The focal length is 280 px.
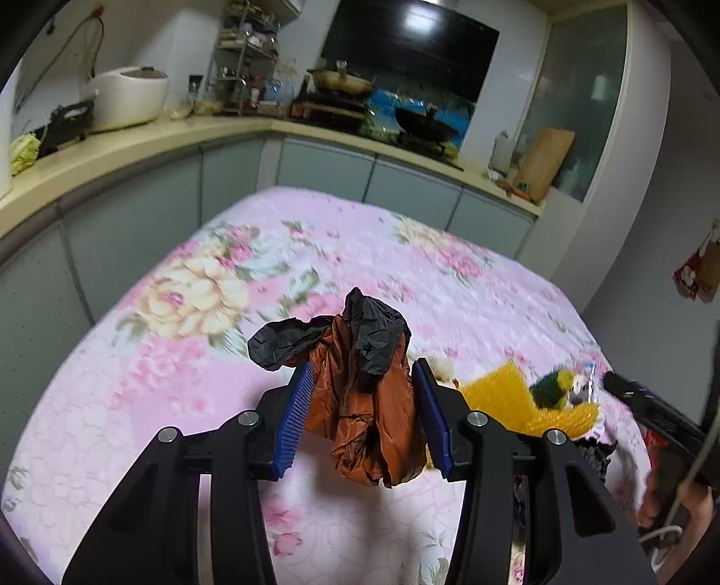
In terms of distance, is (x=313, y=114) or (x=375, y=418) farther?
(x=313, y=114)

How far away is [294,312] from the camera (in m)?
0.233

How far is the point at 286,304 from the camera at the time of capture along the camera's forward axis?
9.32 inches

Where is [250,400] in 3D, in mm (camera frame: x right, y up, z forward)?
(-71, -66, 161)

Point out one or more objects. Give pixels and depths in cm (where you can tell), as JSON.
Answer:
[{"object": "pink floral cloth", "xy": [203, 405], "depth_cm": 14.6}, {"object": "black film", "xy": [360, 335]}]

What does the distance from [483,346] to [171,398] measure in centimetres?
28.5

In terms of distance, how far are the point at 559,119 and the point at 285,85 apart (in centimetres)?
140.2

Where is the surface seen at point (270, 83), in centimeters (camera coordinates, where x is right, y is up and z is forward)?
(-46.5, 112.1, 107.0)

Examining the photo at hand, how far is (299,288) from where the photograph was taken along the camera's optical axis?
258 millimetres

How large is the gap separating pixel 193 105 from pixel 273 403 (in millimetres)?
1122

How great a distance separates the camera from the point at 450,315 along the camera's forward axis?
0.974ft

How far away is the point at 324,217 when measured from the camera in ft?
1.271

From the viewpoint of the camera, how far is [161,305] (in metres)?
0.190

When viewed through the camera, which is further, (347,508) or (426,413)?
(347,508)

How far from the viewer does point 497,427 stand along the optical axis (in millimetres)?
69

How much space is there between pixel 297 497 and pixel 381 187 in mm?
1038

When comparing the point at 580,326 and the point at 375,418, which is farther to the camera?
the point at 580,326

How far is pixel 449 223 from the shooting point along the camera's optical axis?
3.512ft
